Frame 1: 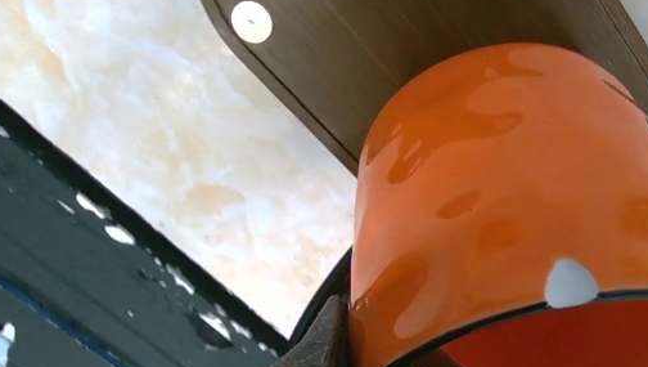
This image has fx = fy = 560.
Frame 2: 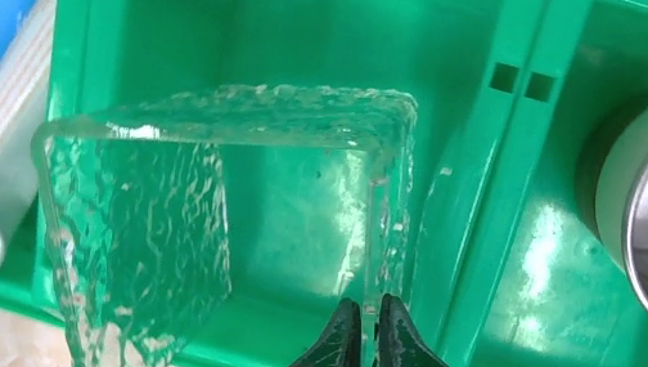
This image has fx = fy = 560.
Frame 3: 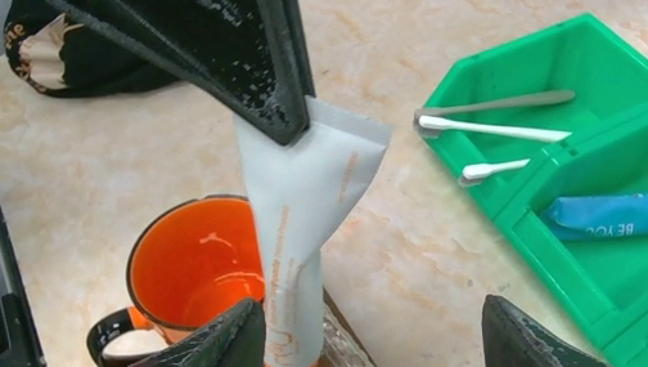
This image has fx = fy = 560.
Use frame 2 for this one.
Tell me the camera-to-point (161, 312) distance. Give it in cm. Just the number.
18.8
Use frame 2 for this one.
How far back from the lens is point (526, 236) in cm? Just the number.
22.4
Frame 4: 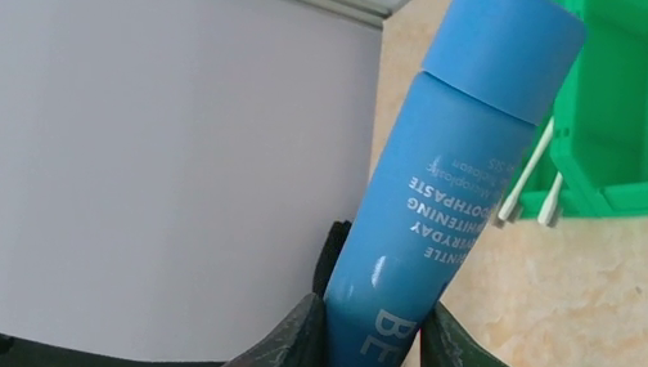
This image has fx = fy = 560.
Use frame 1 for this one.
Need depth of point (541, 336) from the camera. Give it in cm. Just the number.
14.6
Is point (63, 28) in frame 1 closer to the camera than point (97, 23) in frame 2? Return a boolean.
false
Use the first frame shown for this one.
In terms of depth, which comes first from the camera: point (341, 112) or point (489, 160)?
point (489, 160)
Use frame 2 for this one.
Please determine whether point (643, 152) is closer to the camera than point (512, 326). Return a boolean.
true
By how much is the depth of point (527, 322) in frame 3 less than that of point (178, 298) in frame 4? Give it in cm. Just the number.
66.8
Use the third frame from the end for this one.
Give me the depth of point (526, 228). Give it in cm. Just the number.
22.4
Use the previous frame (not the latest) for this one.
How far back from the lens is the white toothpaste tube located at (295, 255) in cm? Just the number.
19.0
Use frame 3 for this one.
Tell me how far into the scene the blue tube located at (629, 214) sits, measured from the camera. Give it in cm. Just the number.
40.0
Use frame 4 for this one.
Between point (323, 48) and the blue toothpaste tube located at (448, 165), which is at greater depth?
point (323, 48)
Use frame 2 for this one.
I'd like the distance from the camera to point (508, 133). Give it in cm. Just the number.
14.8
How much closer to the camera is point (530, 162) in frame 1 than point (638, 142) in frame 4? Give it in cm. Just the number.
31.1
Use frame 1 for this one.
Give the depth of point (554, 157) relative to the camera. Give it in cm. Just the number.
10.0
